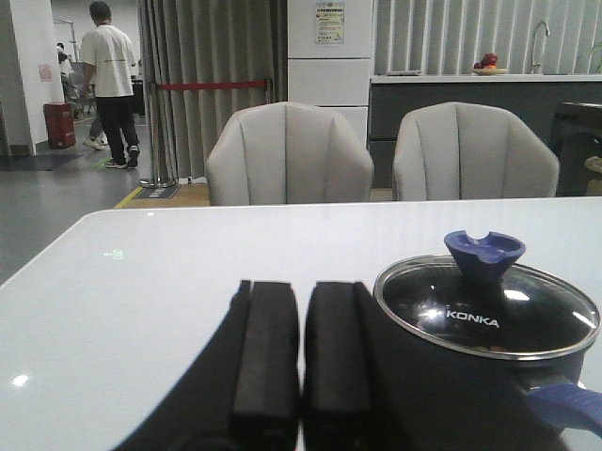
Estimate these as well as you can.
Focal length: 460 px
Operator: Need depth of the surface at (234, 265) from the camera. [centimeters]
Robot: 66.1 centimeters
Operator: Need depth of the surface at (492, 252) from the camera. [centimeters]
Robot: 36.6 centimeters
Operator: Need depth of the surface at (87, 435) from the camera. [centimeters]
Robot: 35.9 centimeters
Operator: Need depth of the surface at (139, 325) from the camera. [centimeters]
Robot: 51.1 centimeters
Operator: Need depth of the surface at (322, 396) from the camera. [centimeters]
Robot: 7.7 centimeters
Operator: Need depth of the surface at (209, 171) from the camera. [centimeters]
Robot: 129.3 centimeters
